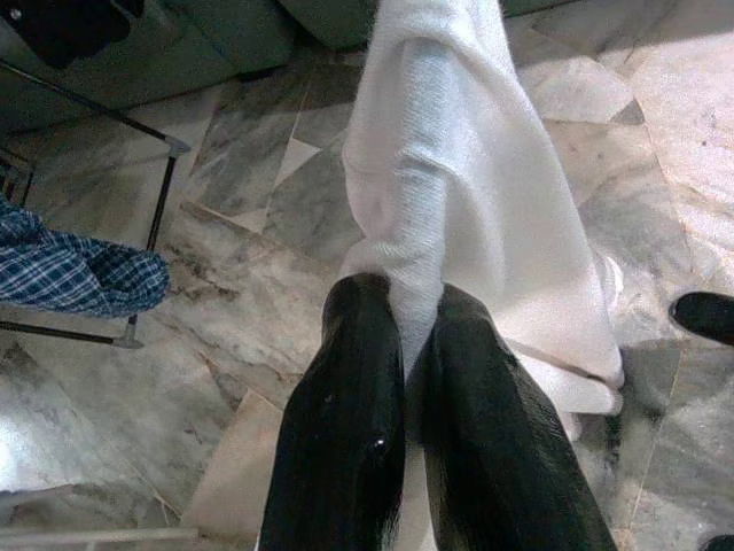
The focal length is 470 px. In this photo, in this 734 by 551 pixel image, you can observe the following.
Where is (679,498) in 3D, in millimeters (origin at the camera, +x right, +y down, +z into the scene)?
(415, 299, 621)

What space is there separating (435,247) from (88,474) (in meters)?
1.197

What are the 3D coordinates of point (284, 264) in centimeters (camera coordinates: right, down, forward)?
(-18.0, -2.3, 98.1)

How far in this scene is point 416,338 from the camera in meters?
0.073

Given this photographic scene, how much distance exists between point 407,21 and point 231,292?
0.988m

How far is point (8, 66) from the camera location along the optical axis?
36.48 inches

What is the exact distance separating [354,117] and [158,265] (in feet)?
2.013

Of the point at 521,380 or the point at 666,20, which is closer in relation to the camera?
the point at 521,380

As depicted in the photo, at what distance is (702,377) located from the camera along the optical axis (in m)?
0.654

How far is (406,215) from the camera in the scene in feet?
0.241

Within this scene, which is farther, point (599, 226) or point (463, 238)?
point (599, 226)

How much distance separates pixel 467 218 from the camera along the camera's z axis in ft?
0.315

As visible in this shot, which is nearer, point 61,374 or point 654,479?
point 654,479

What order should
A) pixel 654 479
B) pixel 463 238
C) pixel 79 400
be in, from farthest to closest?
pixel 79 400, pixel 654 479, pixel 463 238

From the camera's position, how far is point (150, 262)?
62.9cm

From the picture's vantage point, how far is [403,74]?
77mm

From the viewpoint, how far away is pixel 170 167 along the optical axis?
1173mm

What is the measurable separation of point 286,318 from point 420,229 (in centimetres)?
89.1

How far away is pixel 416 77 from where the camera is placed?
0.247 ft

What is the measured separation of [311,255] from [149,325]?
16.94 inches

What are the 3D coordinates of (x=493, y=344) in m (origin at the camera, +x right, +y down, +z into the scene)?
(0.018, 0.010, 0.067)

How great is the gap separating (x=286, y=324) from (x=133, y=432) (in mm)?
417

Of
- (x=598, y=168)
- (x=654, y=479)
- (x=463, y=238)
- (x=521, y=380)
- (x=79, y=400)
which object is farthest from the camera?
(x=79, y=400)
